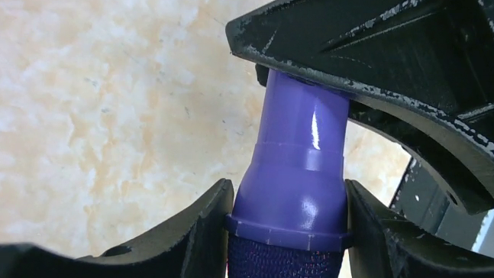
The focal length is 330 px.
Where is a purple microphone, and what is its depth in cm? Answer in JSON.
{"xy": [287, 219], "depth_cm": 11.1}
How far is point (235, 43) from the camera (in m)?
0.12
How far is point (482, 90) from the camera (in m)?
0.10
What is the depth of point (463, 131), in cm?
9.9
